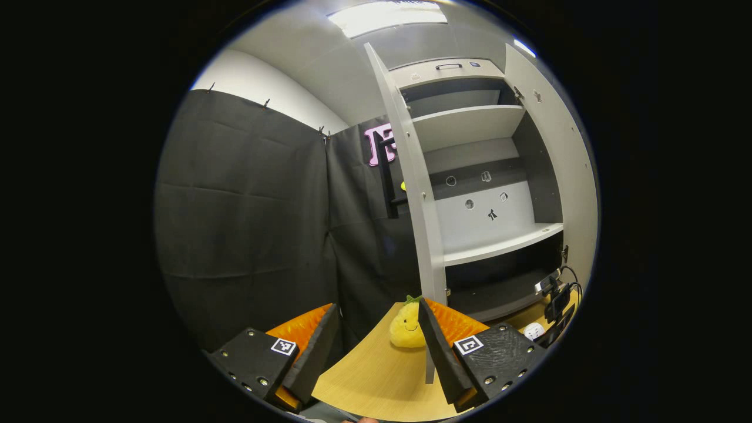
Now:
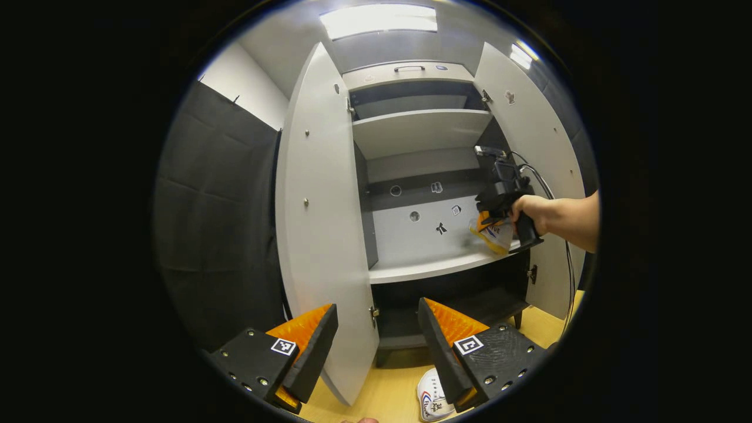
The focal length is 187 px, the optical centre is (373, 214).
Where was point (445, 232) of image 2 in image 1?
[496, 217]
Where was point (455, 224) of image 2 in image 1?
[503, 210]
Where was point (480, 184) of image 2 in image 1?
[521, 172]
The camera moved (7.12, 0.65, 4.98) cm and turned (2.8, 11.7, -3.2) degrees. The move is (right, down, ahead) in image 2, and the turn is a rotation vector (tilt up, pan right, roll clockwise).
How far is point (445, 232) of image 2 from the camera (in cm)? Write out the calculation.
Same point in image 1: (496, 217)
Lens distortion: too large to triangulate
Estimated depth ≈ 64.8 cm
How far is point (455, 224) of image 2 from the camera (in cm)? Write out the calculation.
Same point in image 1: (503, 210)
Lens distortion: too large to triangulate
Estimated depth ≈ 64.5 cm
